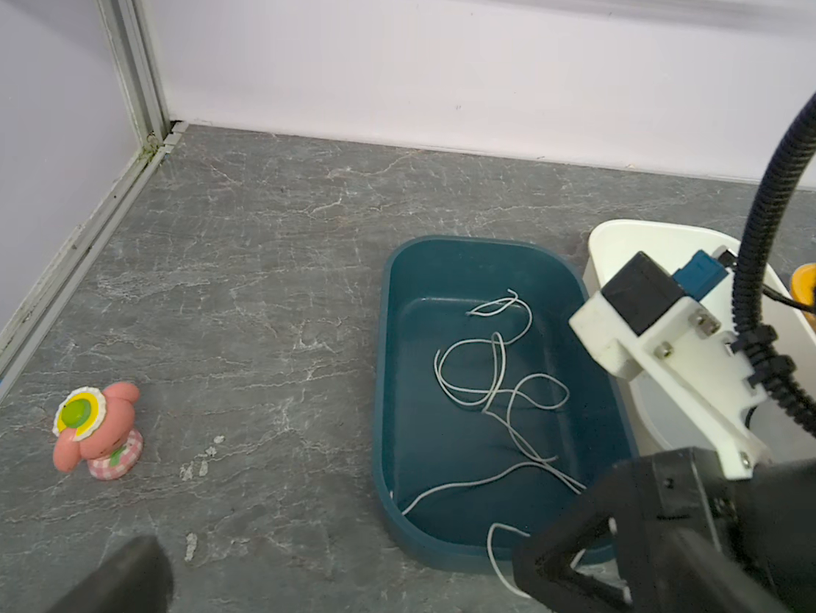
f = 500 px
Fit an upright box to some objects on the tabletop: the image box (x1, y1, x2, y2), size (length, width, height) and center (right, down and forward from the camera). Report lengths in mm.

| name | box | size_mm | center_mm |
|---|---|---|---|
| pink plush toy | [53, 382, 143, 480] | [51, 33, 58] | [-199, 78, 328] |

